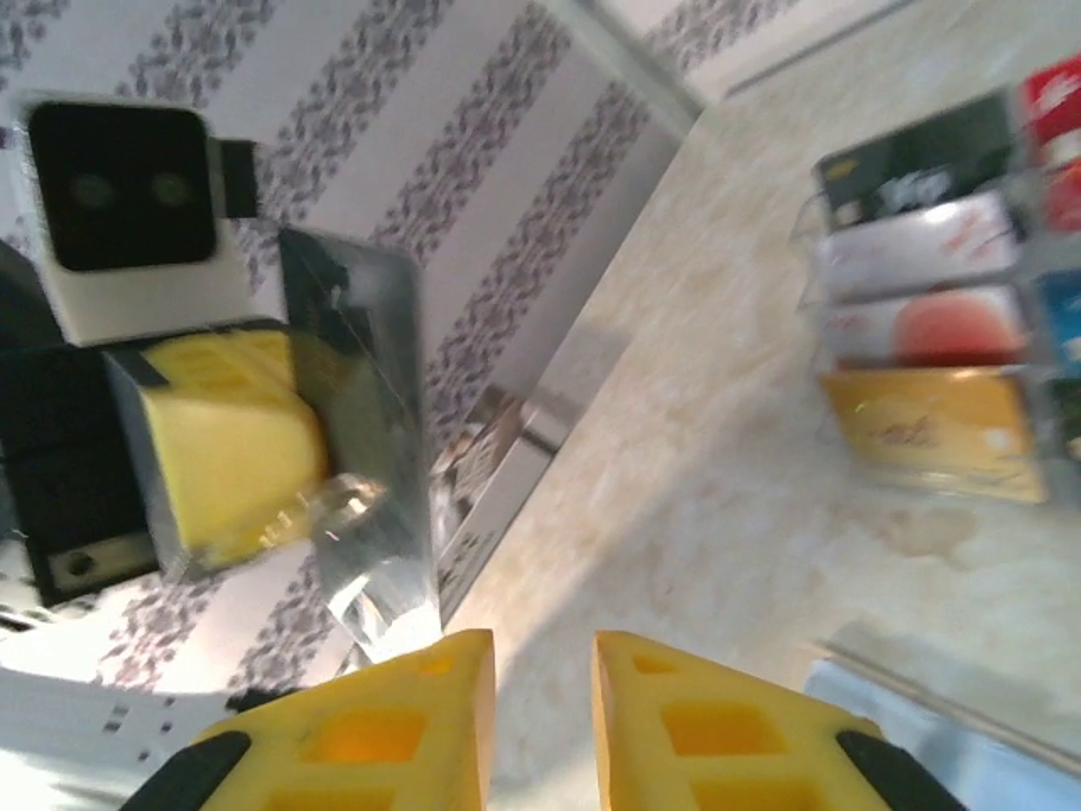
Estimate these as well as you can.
### Longest side of the black VIP card at (933, 161) — how long?
7.8 centimeters.

### check: width of the black VIP card at (933, 161) < 7 centimeters?
Yes.

### Find the depth of the black VIP card at (933, 161).
26.2 centimeters.

